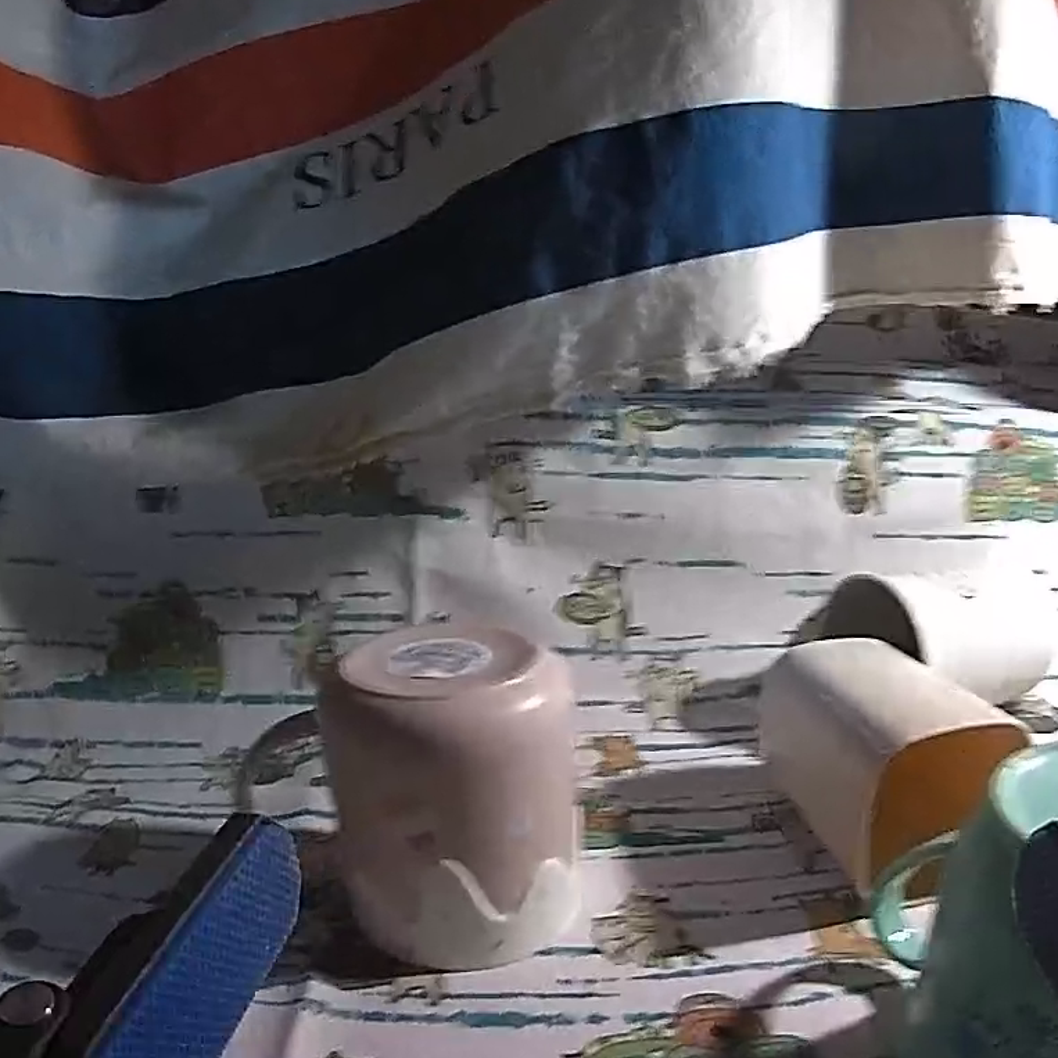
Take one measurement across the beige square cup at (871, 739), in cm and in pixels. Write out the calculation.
Real size ≈ 7.3 cm
Endpoints: (794, 801), (948, 679)
Apparent size = √((948 - 794)² + (801 - 679)²) = 196 px
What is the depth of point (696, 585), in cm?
46.0
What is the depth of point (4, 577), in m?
0.377
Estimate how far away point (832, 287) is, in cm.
41.6
